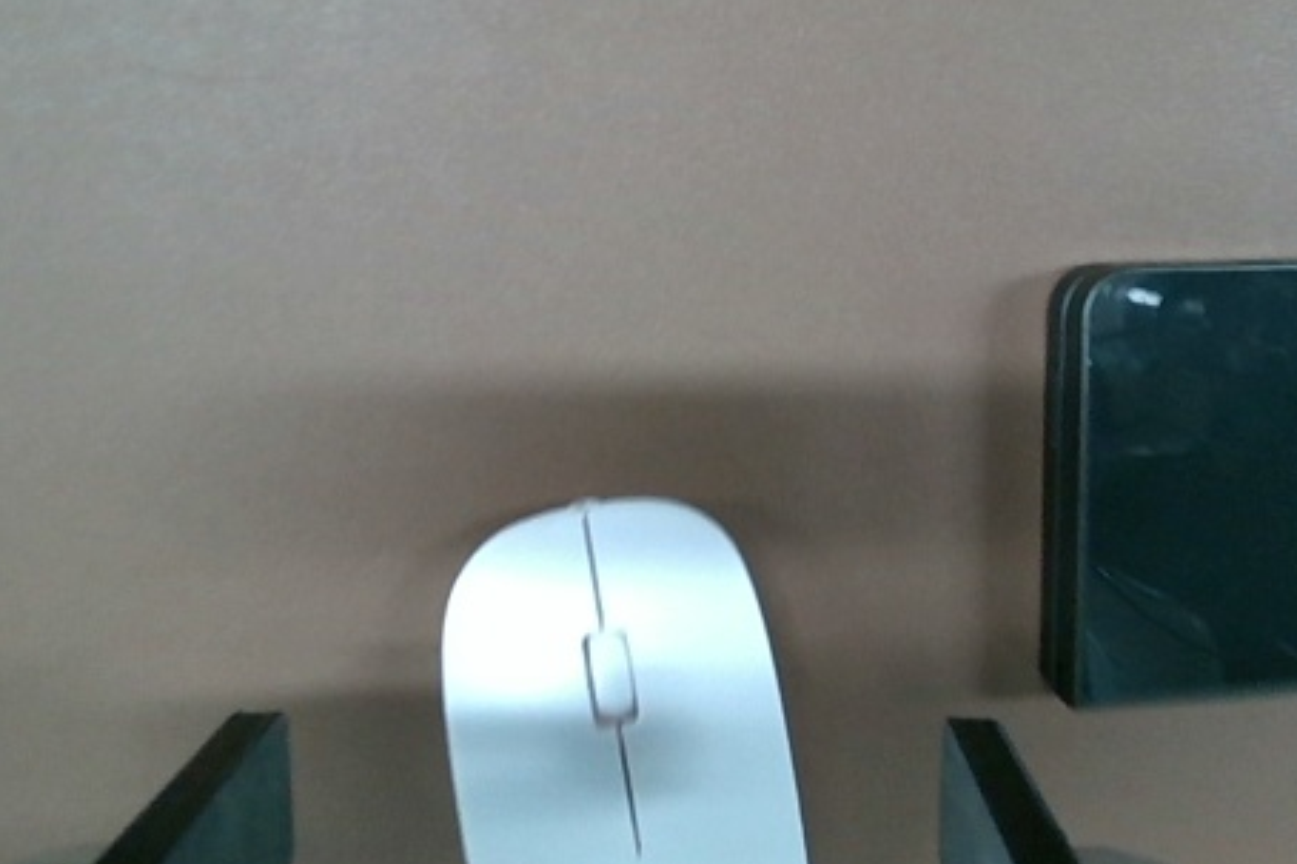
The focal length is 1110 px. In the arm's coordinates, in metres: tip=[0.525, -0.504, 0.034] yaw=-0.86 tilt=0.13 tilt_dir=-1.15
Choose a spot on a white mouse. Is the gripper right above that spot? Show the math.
White mouse: at (625, 757)
Where the gripper would land: (609, 677)
Offset right in the picture ≈ 0.002 m
Offset up in the picture ≈ -0.014 m
Picture right, in the arm's axes = (cos(yaw), sin(yaw)) = (cos(-0.86), sin(-0.86)) = (0.652, -0.758)
Picture up, in the arm's axes = (-sin(yaw), cos(yaw)) = (0.758, 0.652)
Move = offset right · picture right + offset up · picture up = 0.002 · (0.652, -0.758) + (-0.014) · (0.758, 0.652) = (-0.009, -0.011) m
Goal = tip + move = (0.525, -0.504) + (-0.009, -0.011) = (0.516, -0.515) m
Distance to move = √((-0.009)² + (-0.011)²) = 0.014 m
Lined up (within 0.02 m)? 0.014 < 0.02, so yes
